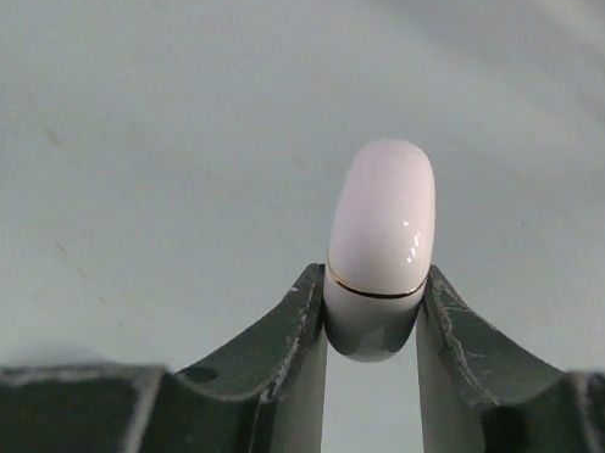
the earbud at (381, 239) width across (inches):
1
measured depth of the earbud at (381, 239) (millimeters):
112
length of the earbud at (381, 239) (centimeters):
5
